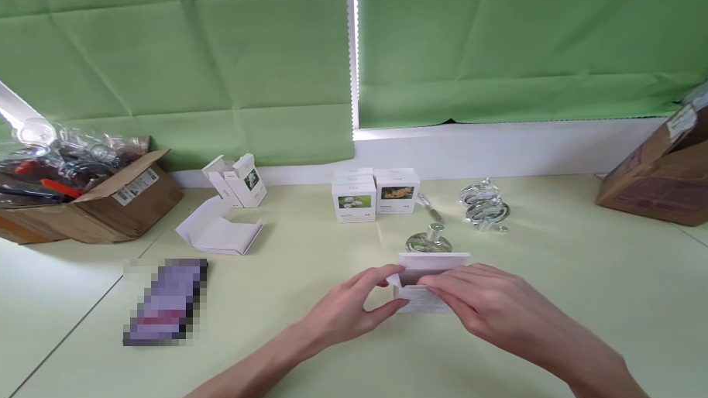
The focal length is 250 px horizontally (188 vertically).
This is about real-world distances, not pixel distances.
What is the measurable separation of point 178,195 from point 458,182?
0.68 meters

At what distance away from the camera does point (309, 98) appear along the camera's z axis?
501 millimetres

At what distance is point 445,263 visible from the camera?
0.28m

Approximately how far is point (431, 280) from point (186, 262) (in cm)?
39.6

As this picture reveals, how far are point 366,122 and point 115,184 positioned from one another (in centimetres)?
51.6

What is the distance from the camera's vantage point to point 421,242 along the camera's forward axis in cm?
40.8

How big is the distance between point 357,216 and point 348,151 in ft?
0.64

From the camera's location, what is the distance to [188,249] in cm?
45.5

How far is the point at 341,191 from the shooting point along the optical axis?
443 mm

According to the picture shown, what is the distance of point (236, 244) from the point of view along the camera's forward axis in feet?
1.45

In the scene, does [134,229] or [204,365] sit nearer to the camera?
[204,365]

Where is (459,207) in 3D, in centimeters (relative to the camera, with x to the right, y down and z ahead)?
(22.4, 2.5, 53.8)

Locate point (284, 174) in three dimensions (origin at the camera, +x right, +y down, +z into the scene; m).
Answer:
(-0.189, -0.084, 0.668)

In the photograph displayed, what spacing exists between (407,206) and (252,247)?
323 mm

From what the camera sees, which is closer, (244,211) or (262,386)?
(262,386)

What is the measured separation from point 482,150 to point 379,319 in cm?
50.9

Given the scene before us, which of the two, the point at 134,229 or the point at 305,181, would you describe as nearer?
the point at 134,229

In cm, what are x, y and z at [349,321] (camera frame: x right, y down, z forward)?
(-0.5, 17.4, 24.4)

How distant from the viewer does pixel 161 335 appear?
0.29 m

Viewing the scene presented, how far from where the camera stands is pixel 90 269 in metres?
0.44

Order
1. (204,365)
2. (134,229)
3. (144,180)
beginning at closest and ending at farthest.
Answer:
(204,365), (134,229), (144,180)

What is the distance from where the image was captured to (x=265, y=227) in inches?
19.40

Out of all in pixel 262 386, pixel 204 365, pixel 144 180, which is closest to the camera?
pixel 262 386
